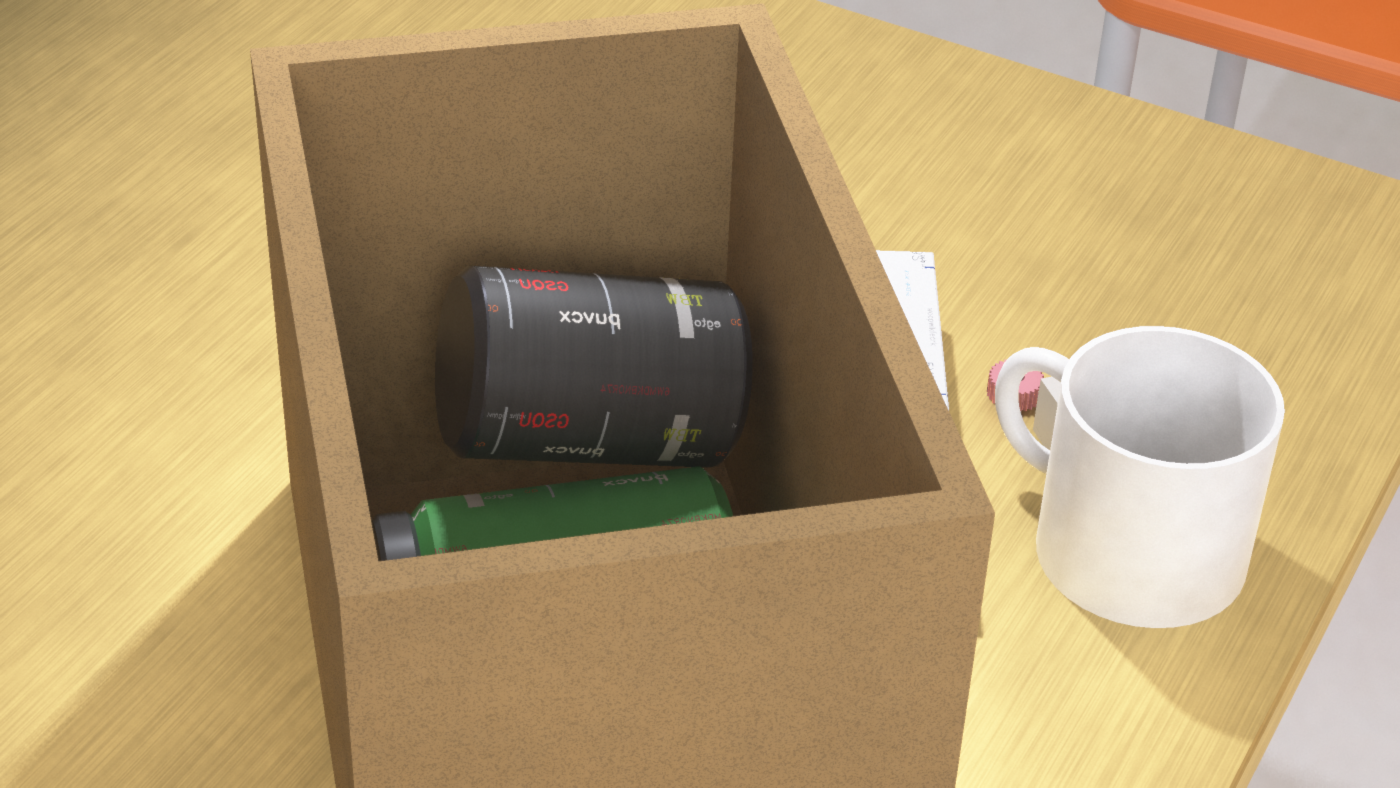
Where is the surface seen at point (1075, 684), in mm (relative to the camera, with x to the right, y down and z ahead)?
(151, 117, 1033)

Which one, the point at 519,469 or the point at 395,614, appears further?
the point at 519,469

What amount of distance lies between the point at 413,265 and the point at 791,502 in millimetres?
181

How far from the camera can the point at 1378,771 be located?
1908 mm

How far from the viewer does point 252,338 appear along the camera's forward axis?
1185 millimetres

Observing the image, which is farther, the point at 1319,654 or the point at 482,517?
the point at 1319,654

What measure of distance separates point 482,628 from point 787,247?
0.248 meters

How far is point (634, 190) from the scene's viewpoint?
3.394 feet

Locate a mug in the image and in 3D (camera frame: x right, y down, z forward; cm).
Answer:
[1137, 507], at (17.4, 4.5, 102.0)

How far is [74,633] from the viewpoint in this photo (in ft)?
3.400

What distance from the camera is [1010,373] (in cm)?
108.7

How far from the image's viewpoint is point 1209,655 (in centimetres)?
104.8

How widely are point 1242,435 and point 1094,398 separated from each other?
0.063 metres

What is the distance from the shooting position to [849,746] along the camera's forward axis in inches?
33.01

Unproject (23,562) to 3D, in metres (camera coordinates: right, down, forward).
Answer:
(-0.281, 0.070, 1.067)

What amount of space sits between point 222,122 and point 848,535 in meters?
0.643

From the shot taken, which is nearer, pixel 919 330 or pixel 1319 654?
pixel 919 330

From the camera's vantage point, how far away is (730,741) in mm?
824
